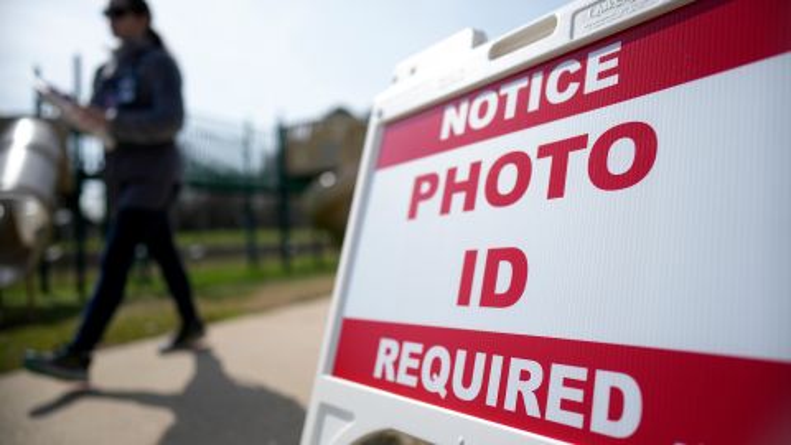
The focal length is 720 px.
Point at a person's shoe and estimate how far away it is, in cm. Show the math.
Location: (58, 365)
Endpoints: (23, 361), (88, 366)
Apparent size = sqrt((88 - 23)**2 + (366 - 361)**2) = 65 px
Actual size ~ 27.0 cm
Depth = focal length * actual size / apparent size = 720 * 27.0 / 65 = 299.1 cm
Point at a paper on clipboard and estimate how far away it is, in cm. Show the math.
Location: (71, 112)
Endpoints: (37, 81), (112, 147)
Apparent size = sqrt((112 - 37)**2 + (147 - 81)**2) = 100 px
Actual size ~ 42.3 cm
Depth = focal length * actual size / apparent size = 720 * 42.3 / 100 = 304.6 cm
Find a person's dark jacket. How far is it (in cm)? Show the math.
Location: (140, 126)
Endpoints: (139, 43), (144, 208)
Apparent size = sqrt((144 - 139)**2 + (208 - 43)**2) = 165 px
Actual size ~ 75.6 cm
Depth = focal length * actual size / apparent size = 720 * 75.6 / 165 = 329.9 cm
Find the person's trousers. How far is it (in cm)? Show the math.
Location: (121, 266)
Endpoints: (81, 351), (167, 215)
Apparent size = sqrt((167 - 81)**2 + (351 - 215)**2) = 161 px
Actual size ~ 72.1 cm
Depth = focal length * actual size / apparent size = 720 * 72.1 / 161 = 322.4 cm
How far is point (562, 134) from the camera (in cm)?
181.9
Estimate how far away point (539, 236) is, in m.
1.782
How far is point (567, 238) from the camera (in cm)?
173.2
